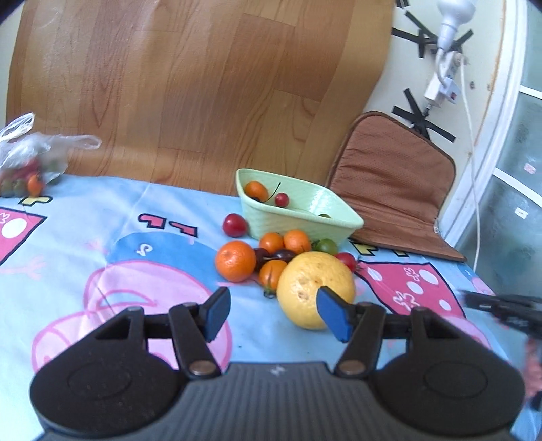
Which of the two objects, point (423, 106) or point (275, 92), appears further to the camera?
point (423, 106)

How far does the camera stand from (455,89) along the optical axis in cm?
36.2

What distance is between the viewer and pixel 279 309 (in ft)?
0.738

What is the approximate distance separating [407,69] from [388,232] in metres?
0.353

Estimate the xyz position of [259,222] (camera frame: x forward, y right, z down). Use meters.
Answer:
(0.299, -0.022, -0.013)

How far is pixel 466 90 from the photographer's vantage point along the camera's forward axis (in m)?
0.437

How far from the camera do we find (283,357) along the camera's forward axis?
18.0cm

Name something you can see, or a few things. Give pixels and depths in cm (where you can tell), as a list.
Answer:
- big yellow grapefruit (315, 288)
- light green basket (305, 221): 29.7 cm
- brown cushion (393, 183): 51.7 cm
- plastic bag (30, 163)

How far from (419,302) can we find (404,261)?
11.0 centimetres

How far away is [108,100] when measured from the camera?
323 mm

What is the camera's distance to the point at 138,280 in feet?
0.649

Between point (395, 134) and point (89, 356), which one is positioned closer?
point (89, 356)

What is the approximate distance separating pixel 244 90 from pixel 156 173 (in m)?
0.207

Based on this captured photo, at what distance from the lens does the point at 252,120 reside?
1.338ft

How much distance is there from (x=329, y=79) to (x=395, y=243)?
0.310 metres

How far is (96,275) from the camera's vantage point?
0.181m

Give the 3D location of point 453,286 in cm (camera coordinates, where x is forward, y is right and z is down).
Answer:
(36.0, 31.1, 9.3)

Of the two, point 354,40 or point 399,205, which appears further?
point 399,205
